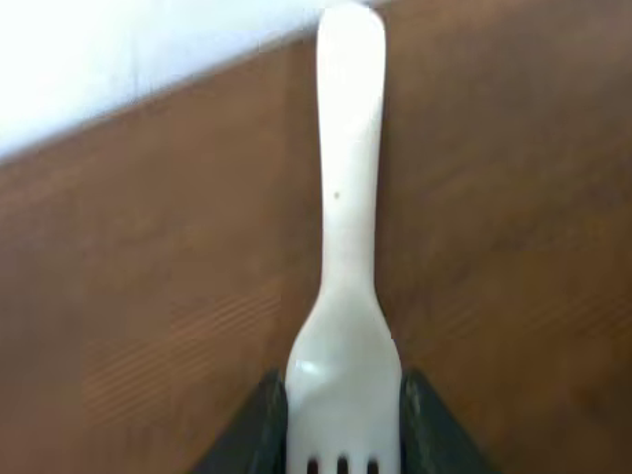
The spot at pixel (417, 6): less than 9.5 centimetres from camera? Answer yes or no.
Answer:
no
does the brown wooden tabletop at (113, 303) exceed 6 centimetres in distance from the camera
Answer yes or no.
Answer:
yes
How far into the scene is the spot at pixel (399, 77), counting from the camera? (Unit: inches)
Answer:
The depth is 6.4 inches.
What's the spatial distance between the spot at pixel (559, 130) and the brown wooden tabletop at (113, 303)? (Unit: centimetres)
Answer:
I get 14.5 centimetres.
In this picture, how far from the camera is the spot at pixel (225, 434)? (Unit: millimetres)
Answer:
I'd estimate 68 millimetres.
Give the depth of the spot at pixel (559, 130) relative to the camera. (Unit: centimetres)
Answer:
About 13.8 centimetres.
